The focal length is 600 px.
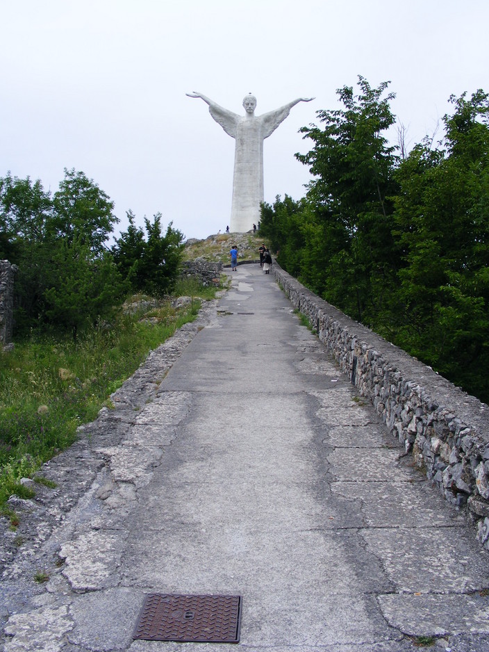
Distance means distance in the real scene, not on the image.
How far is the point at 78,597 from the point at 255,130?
44599mm

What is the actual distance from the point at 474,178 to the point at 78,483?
668 cm

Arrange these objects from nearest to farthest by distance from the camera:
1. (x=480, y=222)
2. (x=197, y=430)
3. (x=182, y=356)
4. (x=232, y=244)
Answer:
(x=197, y=430) < (x=480, y=222) < (x=182, y=356) < (x=232, y=244)

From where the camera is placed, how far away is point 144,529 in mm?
4196

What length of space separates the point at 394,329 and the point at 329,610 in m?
9.59

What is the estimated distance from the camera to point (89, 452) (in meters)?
5.62

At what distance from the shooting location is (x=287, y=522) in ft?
14.1

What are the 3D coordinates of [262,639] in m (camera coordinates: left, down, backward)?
(-0.09, 1.57, -3.04)

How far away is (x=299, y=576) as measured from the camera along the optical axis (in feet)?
11.8

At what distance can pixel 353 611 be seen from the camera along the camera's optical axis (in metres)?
3.26

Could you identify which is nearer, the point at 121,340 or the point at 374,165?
the point at 374,165

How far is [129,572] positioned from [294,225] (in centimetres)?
2616

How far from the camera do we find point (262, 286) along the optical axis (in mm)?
24830

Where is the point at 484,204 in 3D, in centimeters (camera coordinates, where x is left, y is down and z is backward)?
(-318, -161, -797)

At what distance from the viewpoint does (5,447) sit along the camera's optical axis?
19.3 feet

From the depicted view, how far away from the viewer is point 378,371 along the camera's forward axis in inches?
274

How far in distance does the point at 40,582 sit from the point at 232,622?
1.19 meters

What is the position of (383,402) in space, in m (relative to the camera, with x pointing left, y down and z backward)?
(-1.53, 0.84, -6.62)

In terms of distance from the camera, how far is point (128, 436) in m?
6.17

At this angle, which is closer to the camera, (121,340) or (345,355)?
(345,355)

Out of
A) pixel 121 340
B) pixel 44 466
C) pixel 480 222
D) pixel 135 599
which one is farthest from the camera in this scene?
pixel 121 340

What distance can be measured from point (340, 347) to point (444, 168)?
3.29 metres

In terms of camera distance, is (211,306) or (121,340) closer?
(121,340)
